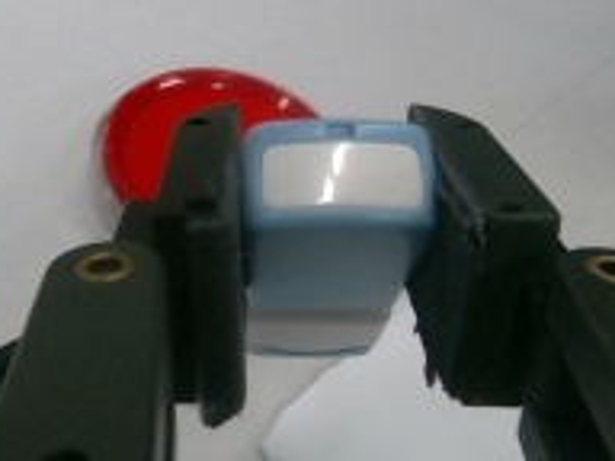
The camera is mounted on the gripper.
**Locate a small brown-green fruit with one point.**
There isn't a small brown-green fruit in this view.

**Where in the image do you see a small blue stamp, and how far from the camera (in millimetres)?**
(334, 222), 94 millimeters

